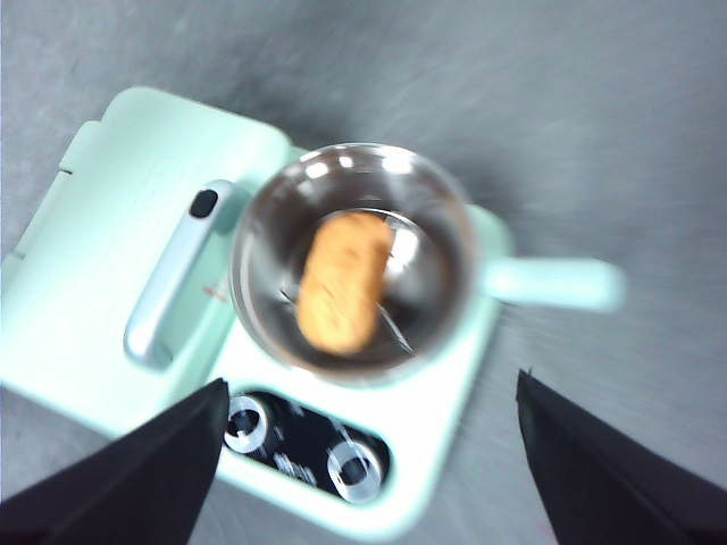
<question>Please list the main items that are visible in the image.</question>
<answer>Toy stove, pot, orange-brown object, gripper fingers</answer>
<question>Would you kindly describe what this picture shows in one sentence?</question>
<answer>A robot gripper is positioned above a pale green toy stove on a grey surface, on which a metallic pot with a pale green handle holds an orange-brown object.</answer>
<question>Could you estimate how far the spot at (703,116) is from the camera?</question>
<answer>46.4 centimeters.</answer>
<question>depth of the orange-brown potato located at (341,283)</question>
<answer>30.7 centimeters.</answer>
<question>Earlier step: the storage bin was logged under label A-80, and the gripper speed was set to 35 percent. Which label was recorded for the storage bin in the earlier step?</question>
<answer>Label A-80</answer>
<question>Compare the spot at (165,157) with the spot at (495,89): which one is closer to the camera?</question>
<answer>The spot at (165,157).</answer>
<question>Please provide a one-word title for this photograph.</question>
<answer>Cooking</answer>
